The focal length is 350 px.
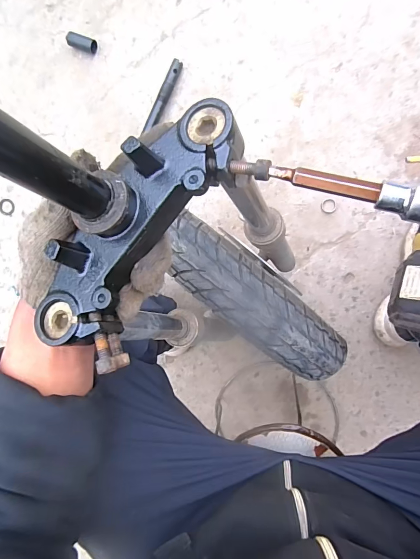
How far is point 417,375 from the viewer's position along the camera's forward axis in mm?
750

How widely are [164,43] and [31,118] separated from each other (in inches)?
13.72

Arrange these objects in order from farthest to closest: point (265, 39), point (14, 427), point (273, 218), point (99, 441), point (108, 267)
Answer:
point (265, 39), point (273, 218), point (99, 441), point (14, 427), point (108, 267)

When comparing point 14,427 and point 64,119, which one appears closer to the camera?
point 14,427

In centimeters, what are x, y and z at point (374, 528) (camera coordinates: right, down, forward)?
(15.0, 22.7, 31.6)

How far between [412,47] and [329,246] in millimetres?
429

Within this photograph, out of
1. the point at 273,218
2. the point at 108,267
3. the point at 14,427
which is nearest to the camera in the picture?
the point at 108,267

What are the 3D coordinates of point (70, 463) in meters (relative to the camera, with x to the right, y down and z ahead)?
(-0.111, 0.147, 0.275)

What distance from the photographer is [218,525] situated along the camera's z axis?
0.976 feet

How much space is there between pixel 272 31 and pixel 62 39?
47.0cm

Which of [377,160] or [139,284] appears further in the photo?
[377,160]

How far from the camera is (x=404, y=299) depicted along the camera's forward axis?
13.09 inches

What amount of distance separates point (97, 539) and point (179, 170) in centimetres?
38.0

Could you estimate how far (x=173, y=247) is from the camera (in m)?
0.410

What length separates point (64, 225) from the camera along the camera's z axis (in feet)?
0.747

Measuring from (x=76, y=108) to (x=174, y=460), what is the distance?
2.483ft

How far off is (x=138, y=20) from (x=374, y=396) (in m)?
0.979

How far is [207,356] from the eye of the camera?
802 mm

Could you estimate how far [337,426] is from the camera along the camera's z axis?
784mm

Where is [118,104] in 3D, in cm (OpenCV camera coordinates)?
(-20.3, -38.9, 77.0)

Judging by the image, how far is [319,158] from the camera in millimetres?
758

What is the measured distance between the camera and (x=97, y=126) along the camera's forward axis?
0.782 metres

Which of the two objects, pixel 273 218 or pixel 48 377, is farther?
pixel 273 218
